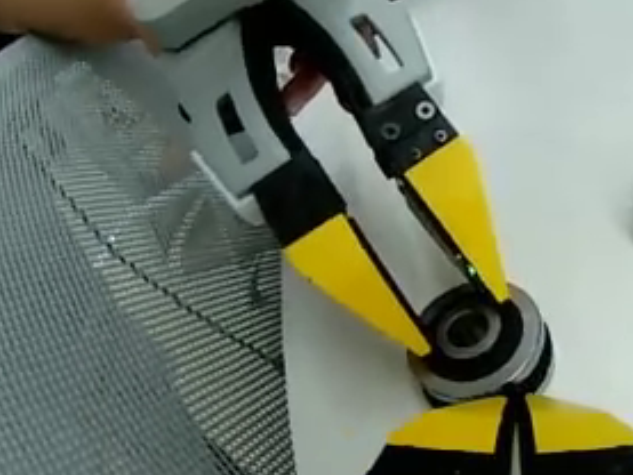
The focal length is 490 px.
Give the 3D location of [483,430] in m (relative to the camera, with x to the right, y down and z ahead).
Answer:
(0.030, 0.039, 0.087)

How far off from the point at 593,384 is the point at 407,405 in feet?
0.191

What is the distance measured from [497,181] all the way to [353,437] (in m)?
0.125

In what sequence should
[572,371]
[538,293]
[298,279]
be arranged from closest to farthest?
[572,371] → [538,293] → [298,279]

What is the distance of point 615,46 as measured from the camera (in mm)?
232

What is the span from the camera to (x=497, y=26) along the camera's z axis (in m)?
0.340

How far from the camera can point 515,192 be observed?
191mm

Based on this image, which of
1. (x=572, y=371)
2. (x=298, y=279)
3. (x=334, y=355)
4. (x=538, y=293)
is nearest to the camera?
(x=572, y=371)

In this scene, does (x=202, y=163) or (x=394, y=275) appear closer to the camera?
(x=202, y=163)

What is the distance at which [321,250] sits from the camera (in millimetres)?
135

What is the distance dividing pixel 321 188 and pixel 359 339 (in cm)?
6.9

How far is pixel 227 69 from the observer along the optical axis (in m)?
0.153

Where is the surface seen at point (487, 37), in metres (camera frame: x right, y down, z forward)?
(0.125, -0.153, 0.330)

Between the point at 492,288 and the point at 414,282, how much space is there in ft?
0.197

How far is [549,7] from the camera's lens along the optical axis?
322 mm

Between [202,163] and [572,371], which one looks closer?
[572,371]

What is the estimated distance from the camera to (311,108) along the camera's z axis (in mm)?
388

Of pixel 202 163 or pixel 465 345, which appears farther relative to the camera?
pixel 202 163

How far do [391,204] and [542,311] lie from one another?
4.13 inches

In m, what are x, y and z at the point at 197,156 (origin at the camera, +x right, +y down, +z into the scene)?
(-0.040, -0.025, 0.155)

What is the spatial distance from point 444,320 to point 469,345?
13 mm

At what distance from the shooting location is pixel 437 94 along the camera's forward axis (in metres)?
0.295

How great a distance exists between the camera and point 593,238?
0.494 ft
